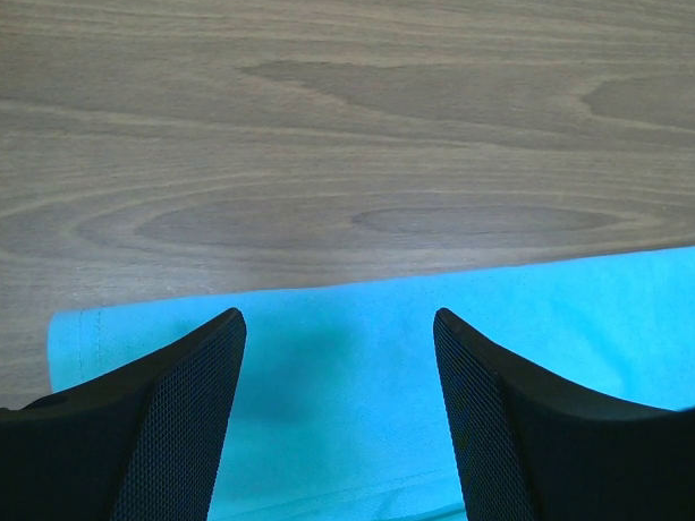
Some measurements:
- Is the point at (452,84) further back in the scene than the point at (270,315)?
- Yes.
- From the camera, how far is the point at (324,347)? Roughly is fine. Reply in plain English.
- Seen from the camera, the point at (324,347) lies at a depth of 0.20 meters.
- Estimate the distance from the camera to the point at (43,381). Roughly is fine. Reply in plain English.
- Along the camera's viewing axis, the point at (43,381) is 0.18 meters out.
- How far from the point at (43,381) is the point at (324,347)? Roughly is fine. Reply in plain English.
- distance from the point at (324,347) to the point at (43,381) is roughly 0.11 meters
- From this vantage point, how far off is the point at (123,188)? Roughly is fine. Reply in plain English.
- The point at (123,188) sits 0.19 meters from the camera.
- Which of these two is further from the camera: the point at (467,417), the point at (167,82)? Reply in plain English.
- Between the point at (467,417) and the point at (167,82), the object deeper in the scene is the point at (167,82).
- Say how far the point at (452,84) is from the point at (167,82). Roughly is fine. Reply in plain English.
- From the point at (452,84) to the point at (167,82) it is 0.14 meters.
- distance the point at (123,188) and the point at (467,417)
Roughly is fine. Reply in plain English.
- Going straight from the point at (123,188) to the point at (467,417) covers 0.17 meters.
